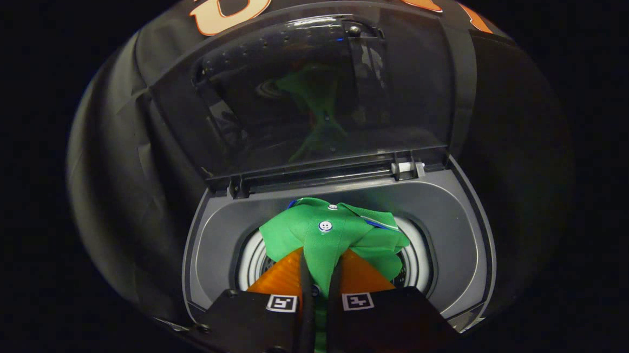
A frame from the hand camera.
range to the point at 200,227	21 centimetres
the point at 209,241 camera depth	20 centimetres
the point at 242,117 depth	21 centimetres
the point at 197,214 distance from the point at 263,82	24 centimetres
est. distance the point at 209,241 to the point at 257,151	17 centimetres
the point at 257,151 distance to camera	25 centimetres
